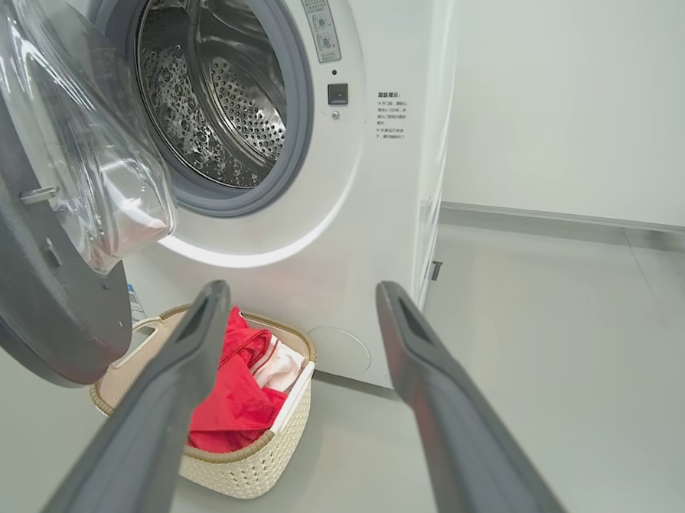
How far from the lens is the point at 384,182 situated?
0.42 m

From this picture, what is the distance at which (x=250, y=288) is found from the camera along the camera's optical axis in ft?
1.89

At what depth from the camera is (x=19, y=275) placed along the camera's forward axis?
179 millimetres

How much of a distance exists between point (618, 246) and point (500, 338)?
1.633 ft

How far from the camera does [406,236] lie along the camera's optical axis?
1.473ft

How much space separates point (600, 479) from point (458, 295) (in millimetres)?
407

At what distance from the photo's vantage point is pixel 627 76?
0.84 meters

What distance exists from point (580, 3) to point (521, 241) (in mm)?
533

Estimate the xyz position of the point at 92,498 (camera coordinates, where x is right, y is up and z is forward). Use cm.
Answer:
(-3.4, -3.3, 4.5)

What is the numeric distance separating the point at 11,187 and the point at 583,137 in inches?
41.83

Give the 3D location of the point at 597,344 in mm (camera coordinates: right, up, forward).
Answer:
(455, -159, 739)

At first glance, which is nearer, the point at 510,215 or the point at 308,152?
the point at 308,152

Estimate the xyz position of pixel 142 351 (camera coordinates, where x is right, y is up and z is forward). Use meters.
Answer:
(-0.312, -0.149, 0.545)

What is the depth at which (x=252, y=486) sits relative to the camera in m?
0.44

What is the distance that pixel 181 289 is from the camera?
0.63m

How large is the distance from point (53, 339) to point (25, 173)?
0.10 metres

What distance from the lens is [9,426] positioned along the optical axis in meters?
0.56

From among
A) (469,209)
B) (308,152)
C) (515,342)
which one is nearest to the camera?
(308,152)

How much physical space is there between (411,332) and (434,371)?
0.037ft

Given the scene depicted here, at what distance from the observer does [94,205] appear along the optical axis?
259mm

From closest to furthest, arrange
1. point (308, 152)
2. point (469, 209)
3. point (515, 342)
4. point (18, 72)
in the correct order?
point (18, 72), point (308, 152), point (515, 342), point (469, 209)

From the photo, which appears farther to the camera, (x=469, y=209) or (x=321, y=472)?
(x=469, y=209)
